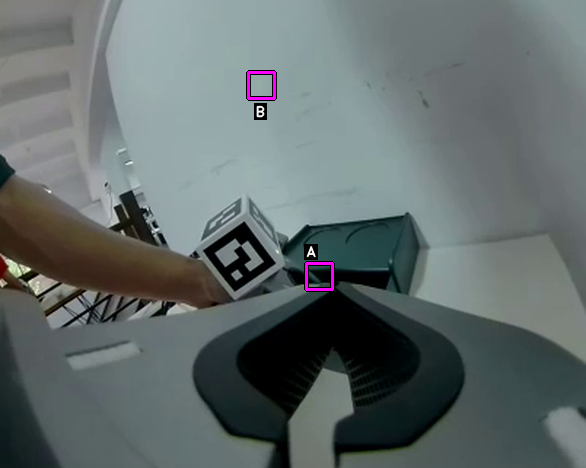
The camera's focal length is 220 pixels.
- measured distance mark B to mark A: 39.8 cm
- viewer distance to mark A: 36.8 cm
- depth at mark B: 40.2 cm
